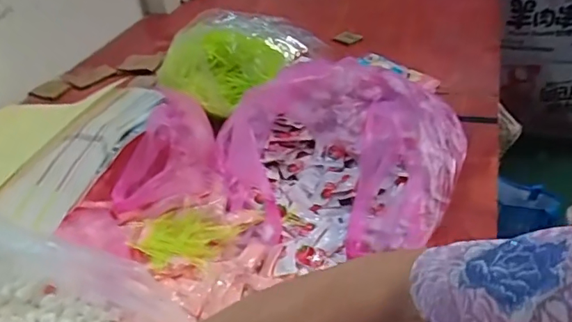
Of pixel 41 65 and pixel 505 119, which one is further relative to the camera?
pixel 41 65

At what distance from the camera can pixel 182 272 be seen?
56.0 cm

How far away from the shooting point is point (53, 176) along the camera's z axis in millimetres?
670

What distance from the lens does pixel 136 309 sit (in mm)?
516

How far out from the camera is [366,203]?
624 mm

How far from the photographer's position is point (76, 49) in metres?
1.22

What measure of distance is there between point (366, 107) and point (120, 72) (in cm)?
61.7

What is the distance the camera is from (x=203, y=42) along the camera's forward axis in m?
0.85

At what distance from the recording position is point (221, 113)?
82.8cm

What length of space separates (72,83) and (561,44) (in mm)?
1563

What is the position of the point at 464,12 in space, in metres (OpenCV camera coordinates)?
(0.404, -0.336, 1.147)

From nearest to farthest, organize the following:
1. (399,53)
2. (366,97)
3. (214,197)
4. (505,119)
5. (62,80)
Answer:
(214,197), (366,97), (505,119), (62,80), (399,53)

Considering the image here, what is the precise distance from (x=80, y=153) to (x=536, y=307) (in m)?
0.61

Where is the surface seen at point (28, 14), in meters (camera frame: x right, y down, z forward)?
(-0.549, -0.313, 1.083)

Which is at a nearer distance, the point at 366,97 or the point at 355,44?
the point at 366,97

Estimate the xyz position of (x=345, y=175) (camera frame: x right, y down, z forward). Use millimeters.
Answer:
(81, 19, 692)

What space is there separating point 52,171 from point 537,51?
5.484 ft

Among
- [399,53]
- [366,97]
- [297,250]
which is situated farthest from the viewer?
[399,53]

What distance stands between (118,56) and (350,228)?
2.902ft

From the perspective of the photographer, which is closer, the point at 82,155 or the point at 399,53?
the point at 82,155

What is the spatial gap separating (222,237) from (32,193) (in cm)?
25.4

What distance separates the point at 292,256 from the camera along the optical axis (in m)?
0.58

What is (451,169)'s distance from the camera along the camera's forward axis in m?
0.64
